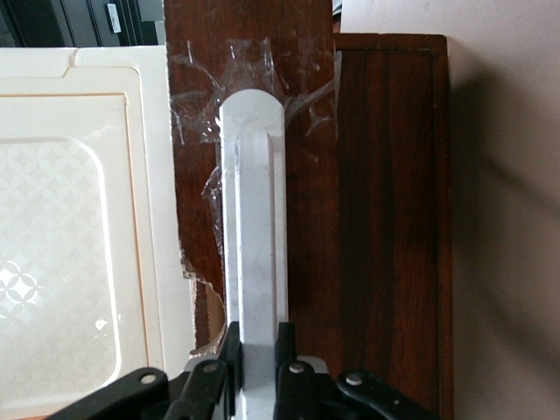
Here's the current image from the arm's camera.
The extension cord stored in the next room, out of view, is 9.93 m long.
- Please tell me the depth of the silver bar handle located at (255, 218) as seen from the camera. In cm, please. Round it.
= 15
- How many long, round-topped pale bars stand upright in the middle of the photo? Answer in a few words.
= Just one
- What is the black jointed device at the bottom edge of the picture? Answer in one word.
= Gripper
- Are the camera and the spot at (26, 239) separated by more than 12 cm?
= Yep
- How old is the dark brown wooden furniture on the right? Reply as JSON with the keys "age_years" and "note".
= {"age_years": null, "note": "The age can't be told from the photo."}
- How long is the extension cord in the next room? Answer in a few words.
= 9.93 m
